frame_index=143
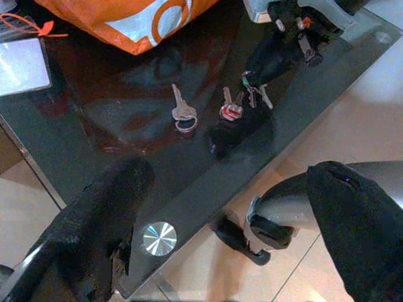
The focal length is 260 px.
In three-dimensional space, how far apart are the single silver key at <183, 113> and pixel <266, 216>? 28.7 cm
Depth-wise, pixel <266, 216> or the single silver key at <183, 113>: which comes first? the single silver key at <183, 113>
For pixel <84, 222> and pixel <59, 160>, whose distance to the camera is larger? pixel <59, 160>
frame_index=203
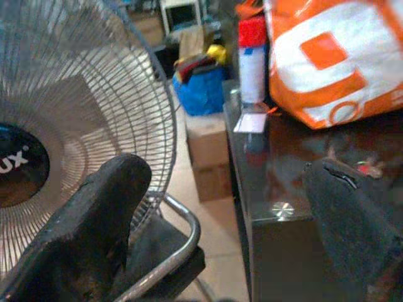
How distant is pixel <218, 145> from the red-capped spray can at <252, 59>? 48.3 cm
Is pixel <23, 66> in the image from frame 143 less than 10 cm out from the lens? no
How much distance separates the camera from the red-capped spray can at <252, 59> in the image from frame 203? 52.3 cm
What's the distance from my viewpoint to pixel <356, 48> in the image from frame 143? 39.3 cm
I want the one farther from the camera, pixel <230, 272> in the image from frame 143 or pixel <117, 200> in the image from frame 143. pixel <230, 272> in the image from frame 143
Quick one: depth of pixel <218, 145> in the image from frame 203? 97.5 cm
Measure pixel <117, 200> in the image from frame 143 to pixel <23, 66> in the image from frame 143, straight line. 30.7 cm
